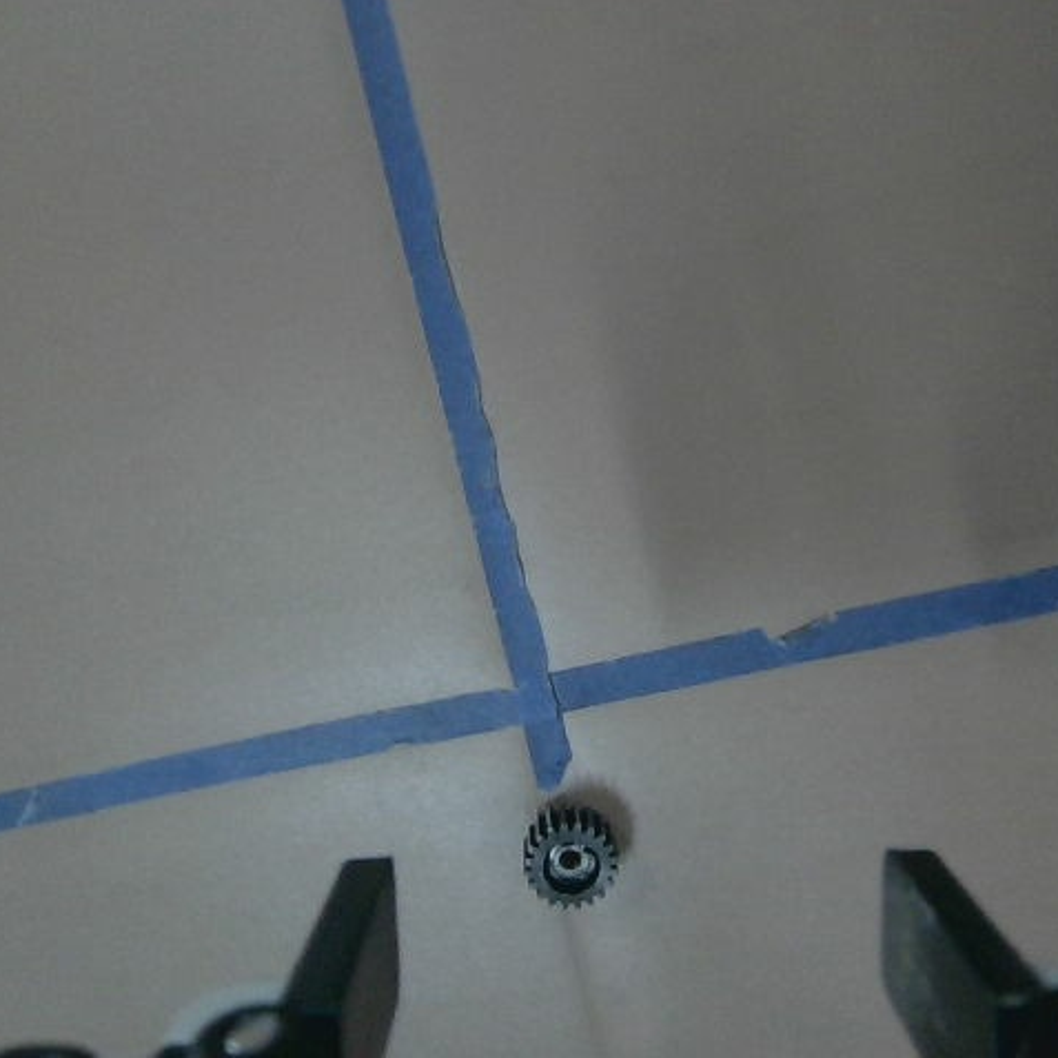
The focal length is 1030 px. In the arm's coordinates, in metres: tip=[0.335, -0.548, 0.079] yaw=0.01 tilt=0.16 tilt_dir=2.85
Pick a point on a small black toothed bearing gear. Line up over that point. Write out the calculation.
Small black toothed bearing gear: at (571, 852)
Spot straight below the gripper: (664, 750)
Gap right in the picture ≈ -0.022 m
Gap up in the picture ≈ -0.024 m
Picture right, in the arm's axes = (cos(yaw), sin(yaw)) = (cos(0.01), sin(0.01)) = (1.000, 0.010)
Picture up, in the arm's axes = (-sin(yaw), cos(yaw)) = (-0.010, 1.000)
Move = gap right × picture right + gap up × picture up = -0.022 × (1.000, 0.010) + (-0.024) × (-0.010, 1.000) = (-0.022, -0.024) m
New position = tip + move = (0.335, -0.548) + (-0.022, -0.024) = (0.313, -0.572) m
Length of the move = √((-0.022)² + (-0.024)²) = 0.033 m
Lined up already (within 0.02 m)? 0.033 ≥ 0.02, so no
